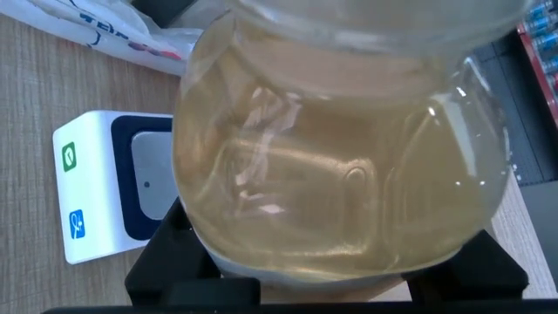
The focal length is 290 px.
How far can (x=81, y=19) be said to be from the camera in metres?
0.228

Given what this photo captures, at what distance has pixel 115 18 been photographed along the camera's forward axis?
0.232 m

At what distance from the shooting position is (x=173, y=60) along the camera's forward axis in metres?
0.277

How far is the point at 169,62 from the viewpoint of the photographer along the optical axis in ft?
0.912

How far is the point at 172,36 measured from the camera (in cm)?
28.2
